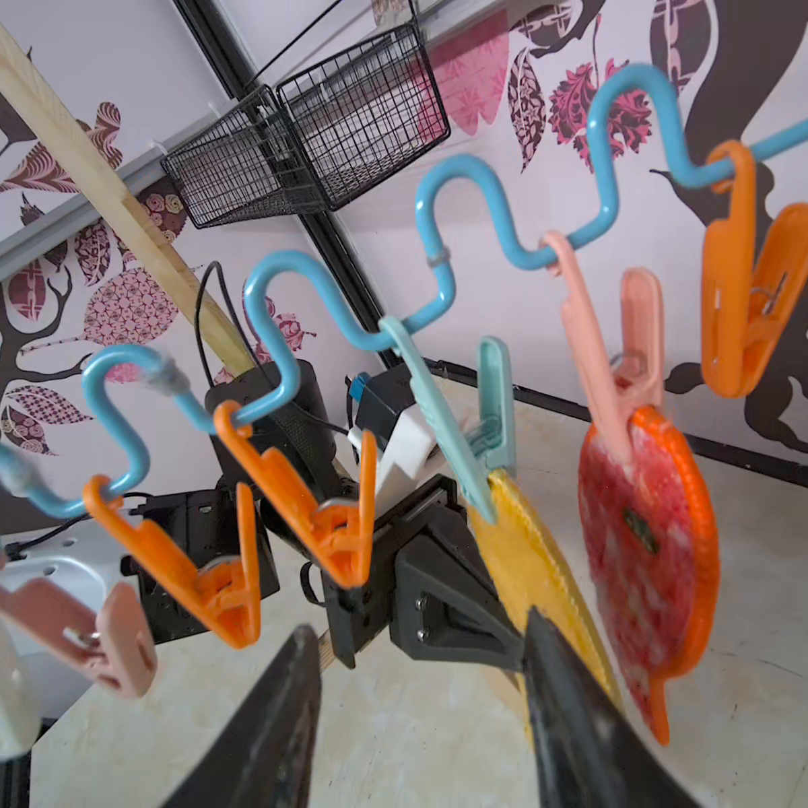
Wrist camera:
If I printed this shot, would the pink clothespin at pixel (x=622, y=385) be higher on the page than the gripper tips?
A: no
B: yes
B
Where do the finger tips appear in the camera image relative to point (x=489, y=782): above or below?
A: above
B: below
A
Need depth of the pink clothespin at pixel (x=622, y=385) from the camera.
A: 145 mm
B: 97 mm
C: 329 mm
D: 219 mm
A
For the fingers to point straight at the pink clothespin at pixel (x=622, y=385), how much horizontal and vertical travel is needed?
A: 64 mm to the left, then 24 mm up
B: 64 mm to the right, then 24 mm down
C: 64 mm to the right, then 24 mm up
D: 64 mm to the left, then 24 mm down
C
